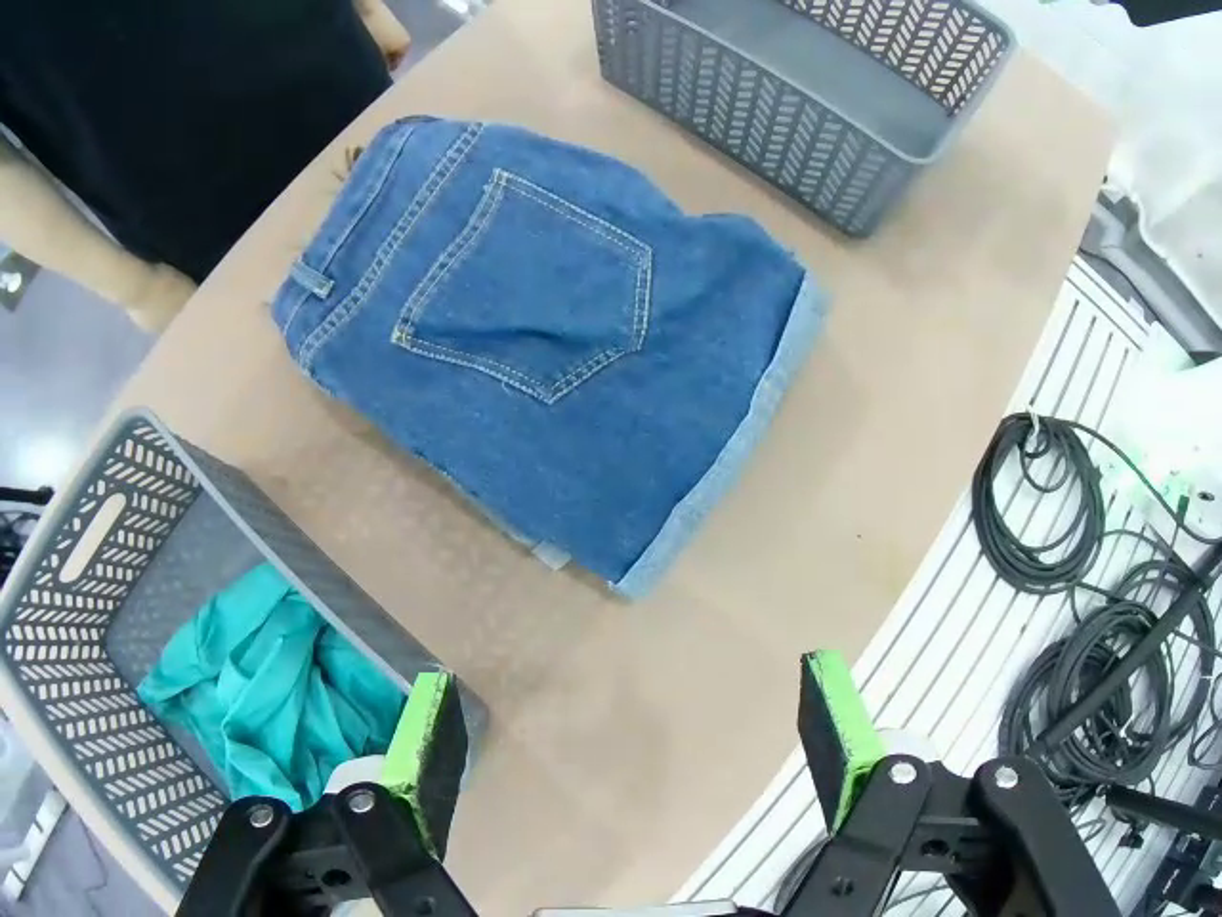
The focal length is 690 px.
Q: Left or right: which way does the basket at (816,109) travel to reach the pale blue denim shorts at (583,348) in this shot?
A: left
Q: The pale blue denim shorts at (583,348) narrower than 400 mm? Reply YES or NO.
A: YES
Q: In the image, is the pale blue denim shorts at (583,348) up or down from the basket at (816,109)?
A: down
